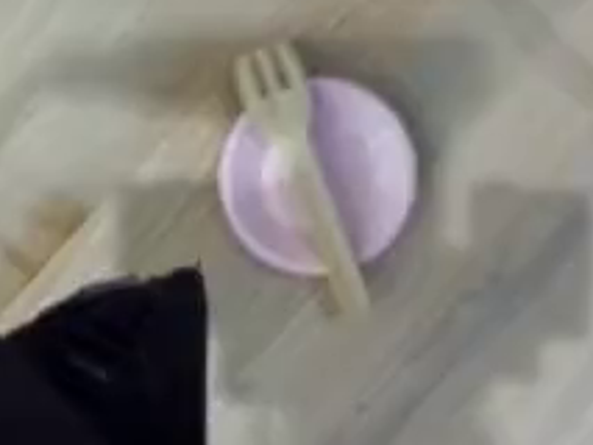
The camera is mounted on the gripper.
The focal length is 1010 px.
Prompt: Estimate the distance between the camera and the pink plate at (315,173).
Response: 0.417 m

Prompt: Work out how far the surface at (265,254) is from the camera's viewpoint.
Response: 0.416 m

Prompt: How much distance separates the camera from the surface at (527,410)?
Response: 0.436 m

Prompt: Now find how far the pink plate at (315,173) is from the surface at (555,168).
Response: 0.100 m

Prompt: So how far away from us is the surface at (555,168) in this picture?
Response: 0.432 m

